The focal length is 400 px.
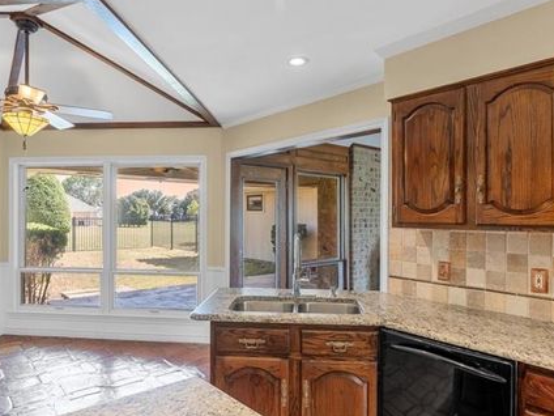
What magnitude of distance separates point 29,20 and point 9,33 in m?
0.44

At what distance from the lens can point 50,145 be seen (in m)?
4.66

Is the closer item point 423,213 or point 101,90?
point 423,213

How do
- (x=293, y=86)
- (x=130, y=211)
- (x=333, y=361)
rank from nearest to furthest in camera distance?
(x=333, y=361) < (x=293, y=86) < (x=130, y=211)

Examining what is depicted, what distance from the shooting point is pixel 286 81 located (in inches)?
126

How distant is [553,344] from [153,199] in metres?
4.05

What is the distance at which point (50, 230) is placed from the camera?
4721 millimetres

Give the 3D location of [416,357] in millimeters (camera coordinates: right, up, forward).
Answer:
(671, -726, 1923)

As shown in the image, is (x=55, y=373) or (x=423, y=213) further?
(x=55, y=373)

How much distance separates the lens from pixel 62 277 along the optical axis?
469 centimetres

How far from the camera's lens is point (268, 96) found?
11.7 feet

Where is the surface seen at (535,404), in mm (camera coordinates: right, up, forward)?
(998, -764, 1547)

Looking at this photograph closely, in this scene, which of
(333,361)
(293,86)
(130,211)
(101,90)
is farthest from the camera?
(130,211)

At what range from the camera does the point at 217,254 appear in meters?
4.53

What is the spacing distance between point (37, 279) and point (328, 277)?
11.9ft

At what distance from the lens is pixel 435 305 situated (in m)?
2.44

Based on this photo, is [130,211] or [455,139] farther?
[130,211]

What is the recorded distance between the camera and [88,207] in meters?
4.71

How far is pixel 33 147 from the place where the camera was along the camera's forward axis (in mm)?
4671

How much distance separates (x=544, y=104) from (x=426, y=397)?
147 centimetres

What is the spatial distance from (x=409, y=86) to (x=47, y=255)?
4.42 m

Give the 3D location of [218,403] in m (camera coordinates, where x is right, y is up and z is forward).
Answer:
(-0.17, -0.57, 1.15)

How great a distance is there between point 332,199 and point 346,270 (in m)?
0.96
